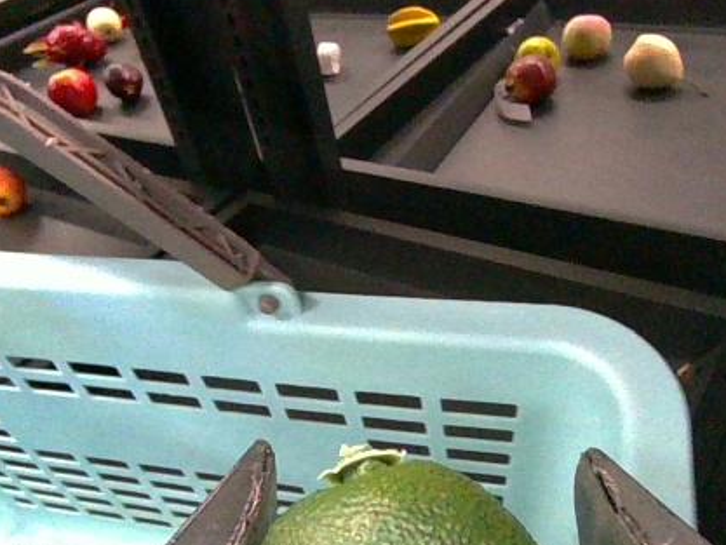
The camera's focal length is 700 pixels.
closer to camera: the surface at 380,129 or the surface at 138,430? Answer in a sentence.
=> Comparing the surface at 380,129 and the surface at 138,430, the smaller distance from the camera belongs to the surface at 138,430.
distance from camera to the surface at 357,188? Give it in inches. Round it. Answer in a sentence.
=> The camera sees the surface at 357,188 at a depth of 37 inches.
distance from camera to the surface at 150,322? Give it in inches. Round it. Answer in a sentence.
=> From the viewpoint of this photo, the surface at 150,322 is 10 inches away.
